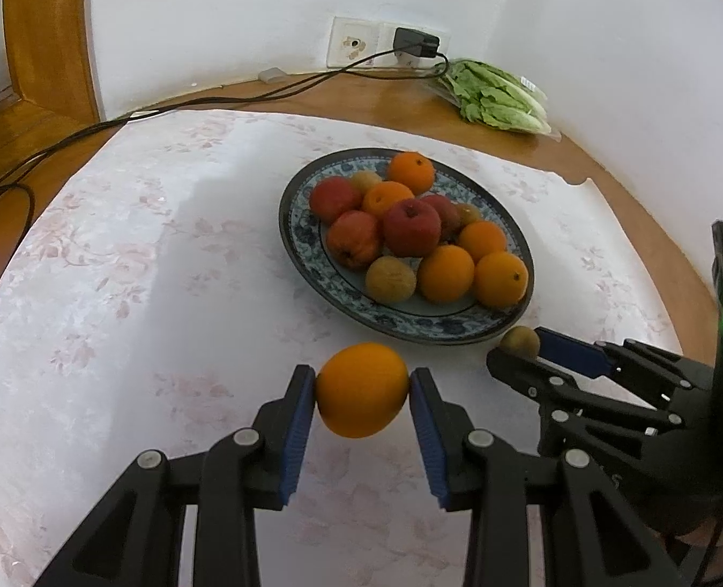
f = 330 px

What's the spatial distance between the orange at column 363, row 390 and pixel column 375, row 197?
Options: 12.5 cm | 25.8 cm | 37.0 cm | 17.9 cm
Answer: 12.5 cm
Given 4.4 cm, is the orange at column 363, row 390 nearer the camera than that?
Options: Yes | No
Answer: No
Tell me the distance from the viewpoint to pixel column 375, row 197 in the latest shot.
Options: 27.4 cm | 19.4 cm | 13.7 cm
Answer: 19.4 cm
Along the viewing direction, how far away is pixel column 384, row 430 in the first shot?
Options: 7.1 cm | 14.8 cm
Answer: 14.8 cm
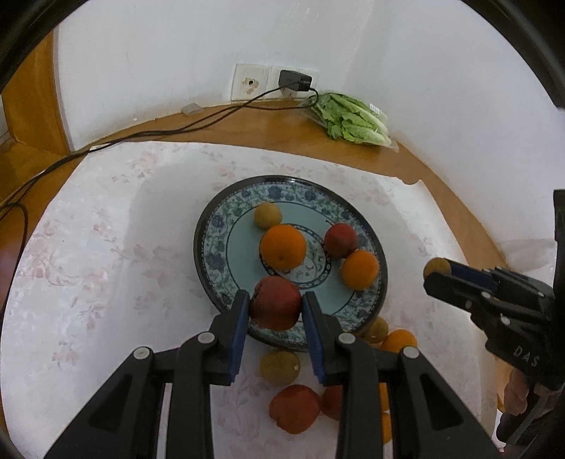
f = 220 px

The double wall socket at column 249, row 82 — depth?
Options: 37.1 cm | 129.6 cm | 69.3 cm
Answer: 37.1 cm
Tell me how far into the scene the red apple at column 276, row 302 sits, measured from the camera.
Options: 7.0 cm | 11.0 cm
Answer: 11.0 cm
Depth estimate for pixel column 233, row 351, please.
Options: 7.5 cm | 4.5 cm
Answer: 7.5 cm
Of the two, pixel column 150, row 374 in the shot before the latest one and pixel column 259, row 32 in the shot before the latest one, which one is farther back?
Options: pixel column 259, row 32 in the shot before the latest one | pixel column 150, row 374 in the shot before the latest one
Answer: pixel column 259, row 32 in the shot before the latest one
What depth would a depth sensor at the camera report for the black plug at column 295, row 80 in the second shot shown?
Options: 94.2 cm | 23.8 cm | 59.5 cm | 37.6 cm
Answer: 37.6 cm
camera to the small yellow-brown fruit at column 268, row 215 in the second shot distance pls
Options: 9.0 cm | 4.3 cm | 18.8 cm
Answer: 18.8 cm
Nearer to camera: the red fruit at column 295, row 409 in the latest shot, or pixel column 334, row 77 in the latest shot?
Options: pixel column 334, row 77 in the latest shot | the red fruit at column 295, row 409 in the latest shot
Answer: the red fruit at column 295, row 409 in the latest shot
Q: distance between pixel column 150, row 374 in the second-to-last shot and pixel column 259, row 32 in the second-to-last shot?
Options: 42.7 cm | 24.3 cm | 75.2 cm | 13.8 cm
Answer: 42.7 cm
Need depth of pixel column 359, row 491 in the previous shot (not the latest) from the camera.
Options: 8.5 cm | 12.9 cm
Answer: 12.9 cm
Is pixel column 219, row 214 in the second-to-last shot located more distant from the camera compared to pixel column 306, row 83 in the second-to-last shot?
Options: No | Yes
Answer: No
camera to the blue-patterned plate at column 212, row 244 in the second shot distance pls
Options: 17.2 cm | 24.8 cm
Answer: 17.2 cm
